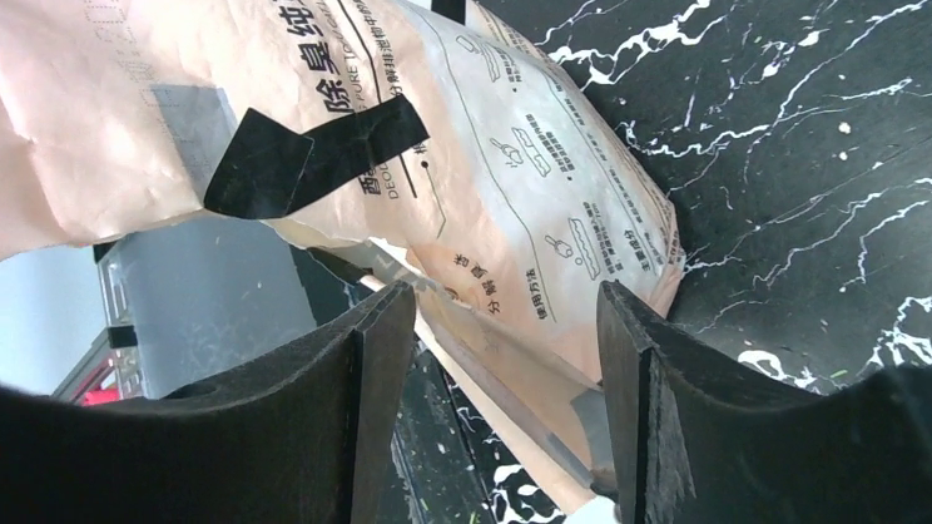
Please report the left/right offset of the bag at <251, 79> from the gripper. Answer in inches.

Probably 2.6 in left.

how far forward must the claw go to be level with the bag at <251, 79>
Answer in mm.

39 mm from the fingertips.

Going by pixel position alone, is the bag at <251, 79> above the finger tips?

Yes.

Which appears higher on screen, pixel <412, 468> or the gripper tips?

In the shot, the gripper tips appear higher than pixel <412, 468>.

